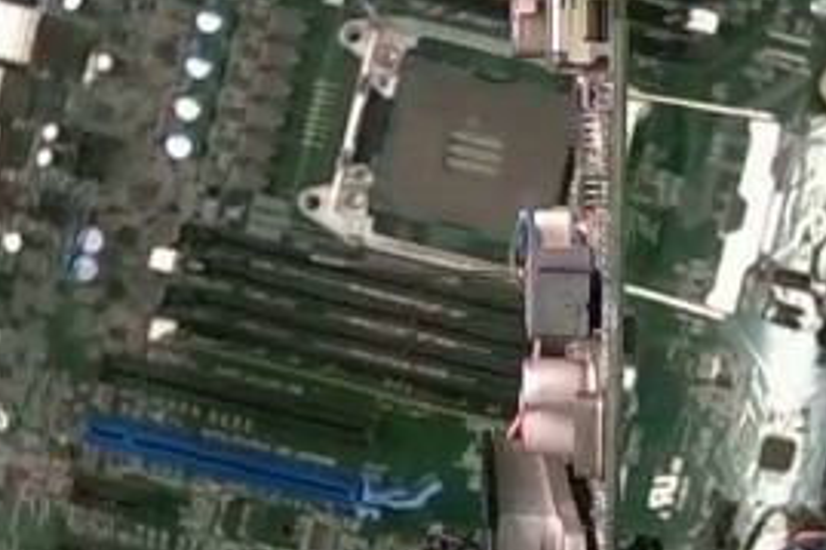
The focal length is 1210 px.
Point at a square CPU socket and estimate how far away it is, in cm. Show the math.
Location: (474, 145)
Endpoints: (455, 226), (493, 80)
Size in pixels = √((493 - 455)² + (226 - 80)²) = 151 px
Physical size ≈ 4.9 cm
Depth = focal length · physical size / size in pixels = 1210 · 4.9 / 151 = 39.3 cm
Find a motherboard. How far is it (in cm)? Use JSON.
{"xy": [241, 130], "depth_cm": 39.1}
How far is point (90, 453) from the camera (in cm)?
39.4
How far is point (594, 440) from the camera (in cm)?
14.5
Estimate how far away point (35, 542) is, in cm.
39.5
